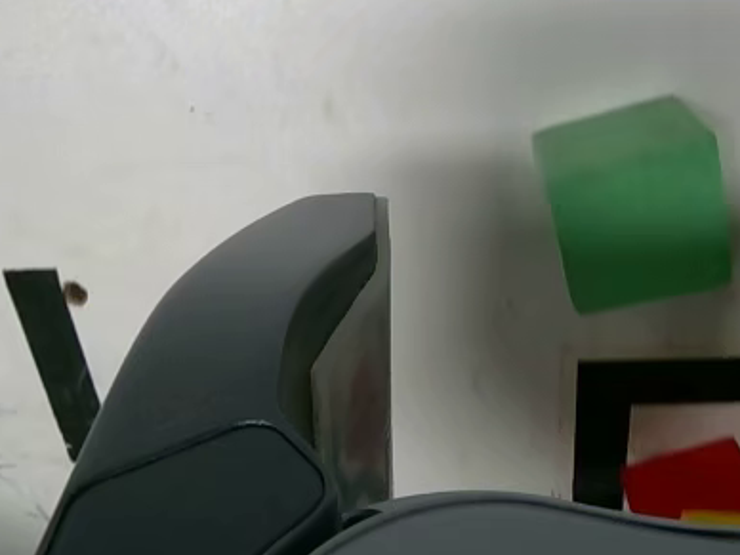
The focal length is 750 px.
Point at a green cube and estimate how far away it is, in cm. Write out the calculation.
Pixel: (632, 180)
Edges: (555, 226), (721, 184)
Span in the image = √((721 − 555)² + (226 − 184)²) = 171 px
Physical span ≈ 3.9 cm
Depth = focal length × physical span / span in the image = 750 × 3.9 / 171 = 17.1 cm
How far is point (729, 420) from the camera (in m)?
0.244
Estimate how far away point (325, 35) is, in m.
0.204
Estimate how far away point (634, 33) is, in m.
0.195
